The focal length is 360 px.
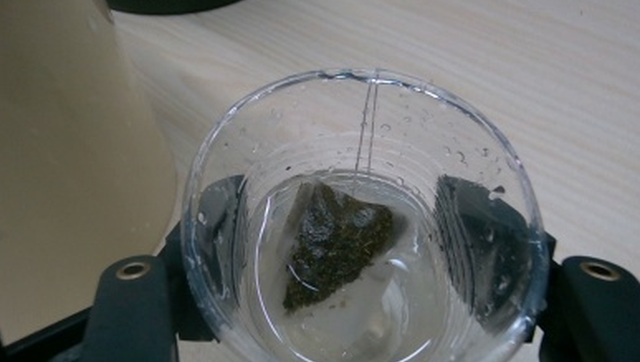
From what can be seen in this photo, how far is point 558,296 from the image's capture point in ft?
0.23

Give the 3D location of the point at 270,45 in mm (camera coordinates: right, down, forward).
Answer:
(-36, -97, 255)

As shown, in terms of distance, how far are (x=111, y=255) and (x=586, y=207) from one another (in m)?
0.23

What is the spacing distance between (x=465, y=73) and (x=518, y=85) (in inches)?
1.39

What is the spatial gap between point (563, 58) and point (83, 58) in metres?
0.30

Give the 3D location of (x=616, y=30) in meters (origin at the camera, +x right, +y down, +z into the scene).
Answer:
(0.233, -0.119, 0.288)

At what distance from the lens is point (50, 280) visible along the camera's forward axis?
0.377 ft

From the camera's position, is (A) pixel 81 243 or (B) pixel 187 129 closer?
(A) pixel 81 243

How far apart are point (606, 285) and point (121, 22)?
313 millimetres

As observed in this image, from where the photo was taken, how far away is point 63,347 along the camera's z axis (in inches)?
2.47

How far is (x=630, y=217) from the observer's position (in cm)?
19.0

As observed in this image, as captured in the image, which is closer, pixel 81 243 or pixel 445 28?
pixel 81 243

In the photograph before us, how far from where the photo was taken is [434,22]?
282 mm

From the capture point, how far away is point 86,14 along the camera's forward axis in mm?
94

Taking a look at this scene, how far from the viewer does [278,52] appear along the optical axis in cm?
25.1

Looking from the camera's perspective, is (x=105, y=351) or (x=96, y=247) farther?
(x=96, y=247)

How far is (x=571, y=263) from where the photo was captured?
70 millimetres
